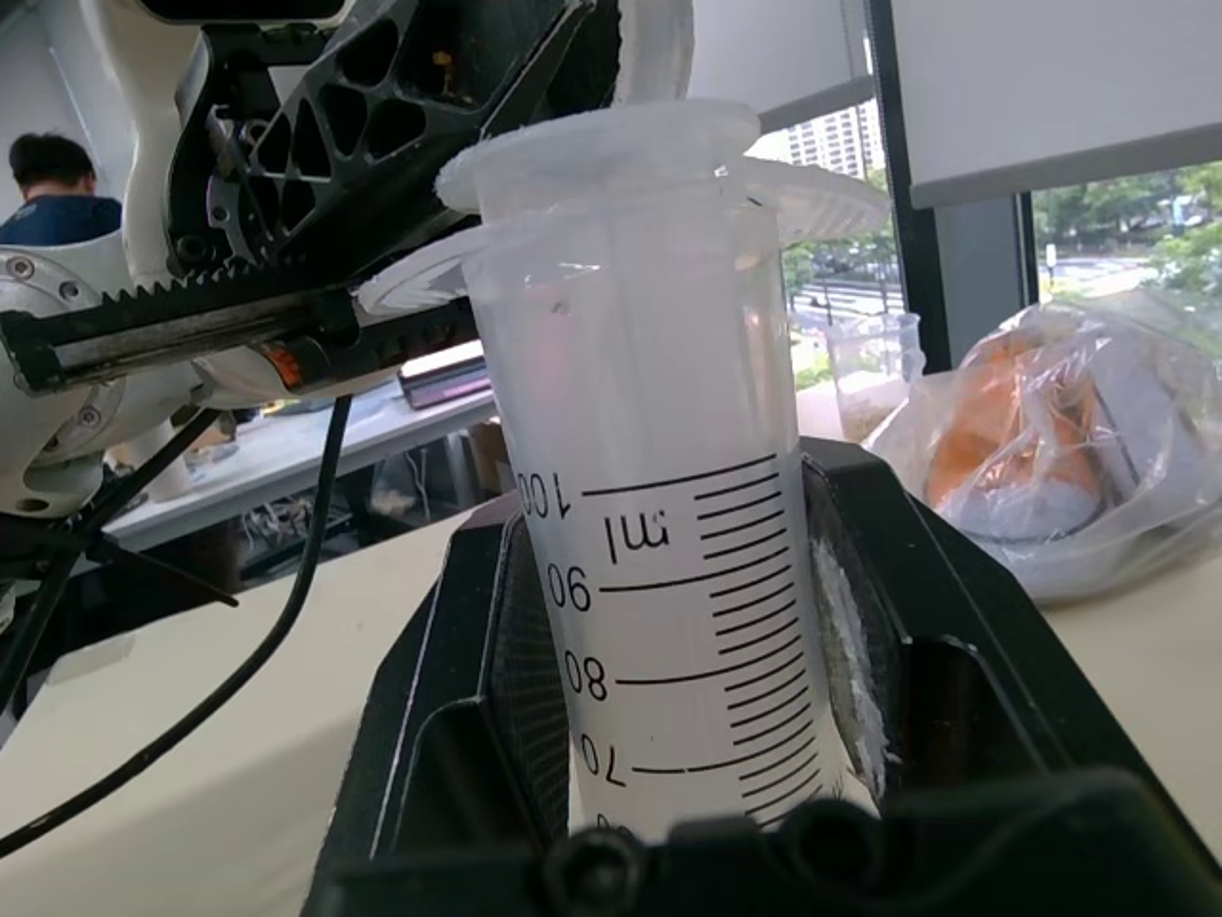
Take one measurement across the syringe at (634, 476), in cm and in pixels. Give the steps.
True size ~ 3.1 cm
Edges: (522, 501), (798, 442)
Size in pixels = sqrt((798 - 522)**2 + (501 - 442)**2) = 282 px
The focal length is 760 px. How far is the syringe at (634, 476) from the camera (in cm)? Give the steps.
Distance = focal length * true size / size in pixels = 760 * 3.1 / 282 = 8.4 cm
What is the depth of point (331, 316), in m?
0.108
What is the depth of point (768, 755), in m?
0.083
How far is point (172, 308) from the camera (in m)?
0.095
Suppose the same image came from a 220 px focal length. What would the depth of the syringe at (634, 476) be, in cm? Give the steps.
Distance = focal length * true size / size in pixels = 220 * 3.1 / 282 = 2.4 cm
